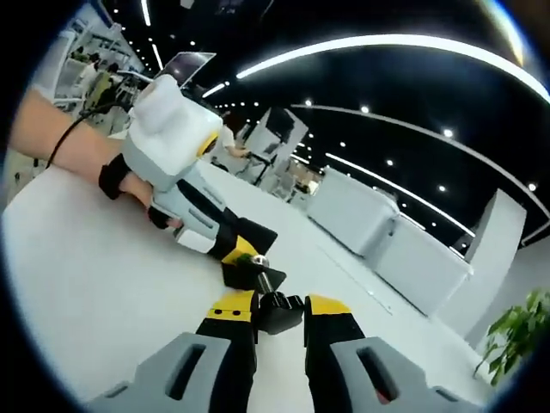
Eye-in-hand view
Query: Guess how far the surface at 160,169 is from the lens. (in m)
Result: 0.106 meters.
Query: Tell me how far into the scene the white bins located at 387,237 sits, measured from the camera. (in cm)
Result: 67.5 centimeters.
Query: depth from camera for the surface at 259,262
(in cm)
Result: 15.7 centimeters.
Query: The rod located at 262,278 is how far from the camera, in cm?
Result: 14.3 centimeters.
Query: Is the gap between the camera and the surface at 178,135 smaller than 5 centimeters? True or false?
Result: False.
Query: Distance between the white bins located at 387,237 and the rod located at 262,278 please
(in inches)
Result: 27.9 inches.
